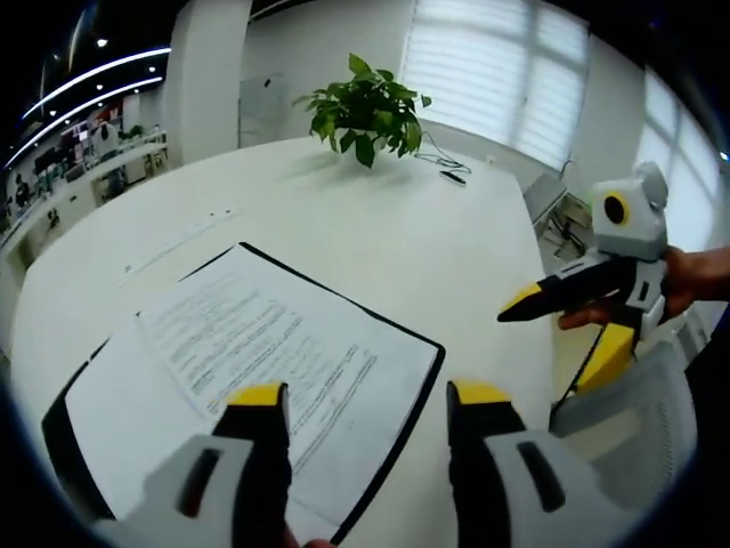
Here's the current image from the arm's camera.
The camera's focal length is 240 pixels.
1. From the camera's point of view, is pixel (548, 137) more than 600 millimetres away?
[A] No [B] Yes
[B]
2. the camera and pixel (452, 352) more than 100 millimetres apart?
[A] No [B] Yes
[B]
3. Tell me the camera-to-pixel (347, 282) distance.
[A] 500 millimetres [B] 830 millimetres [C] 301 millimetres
[C]
